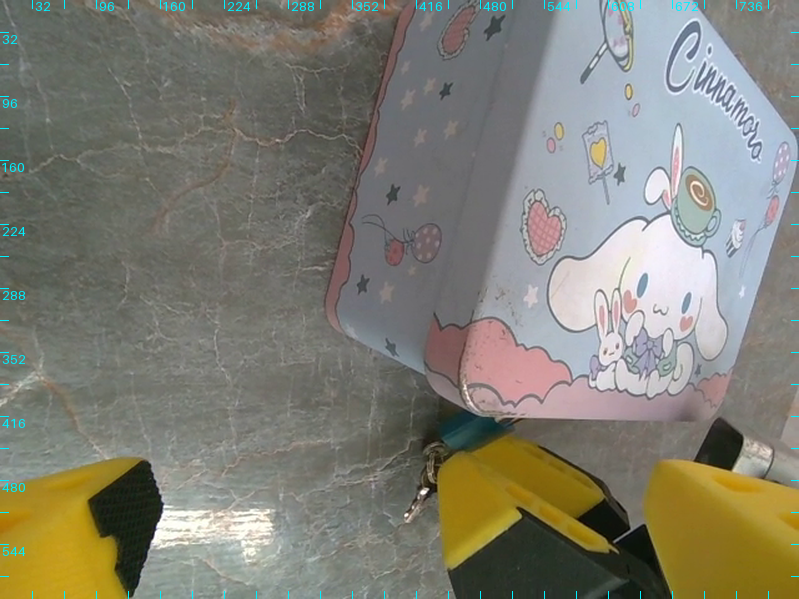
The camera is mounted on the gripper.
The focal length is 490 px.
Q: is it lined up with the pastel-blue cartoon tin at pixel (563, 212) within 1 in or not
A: Nope
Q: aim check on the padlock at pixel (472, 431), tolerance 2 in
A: Nope
